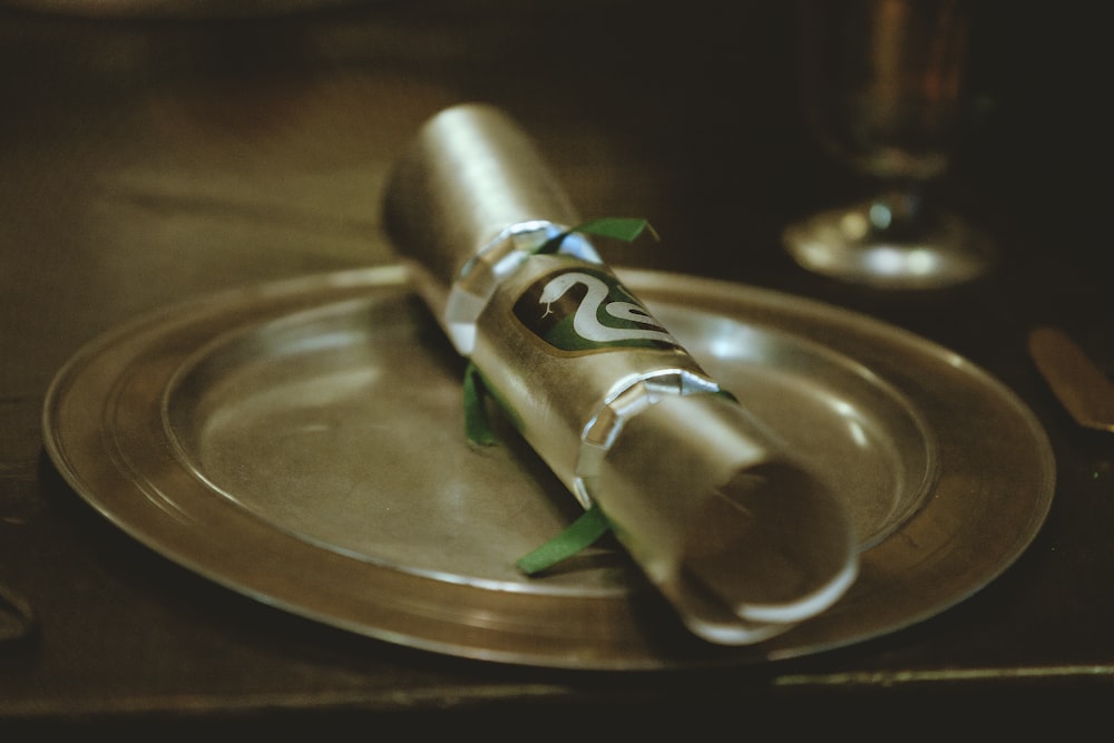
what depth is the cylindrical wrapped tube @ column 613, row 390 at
42.5 cm.
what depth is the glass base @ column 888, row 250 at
66.2 cm.
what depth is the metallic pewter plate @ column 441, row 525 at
44.9 cm.
